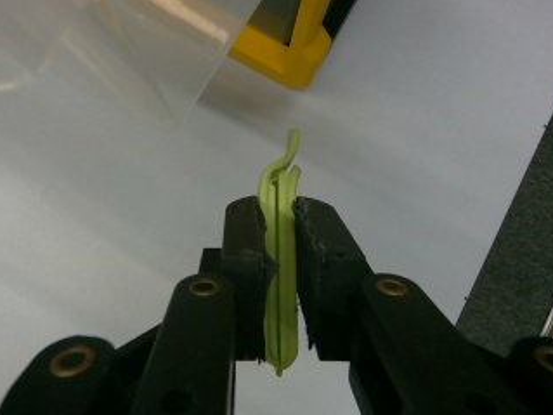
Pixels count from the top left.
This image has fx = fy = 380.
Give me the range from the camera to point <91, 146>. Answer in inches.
Maybe 8.9 inches.
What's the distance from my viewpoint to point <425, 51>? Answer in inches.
Estimated at 10.1 inches.
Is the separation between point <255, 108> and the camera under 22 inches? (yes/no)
yes
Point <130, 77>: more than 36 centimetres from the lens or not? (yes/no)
no
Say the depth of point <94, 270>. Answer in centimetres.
It's 21.8 centimetres away.
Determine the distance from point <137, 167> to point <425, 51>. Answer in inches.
Roughly 7.9 inches.
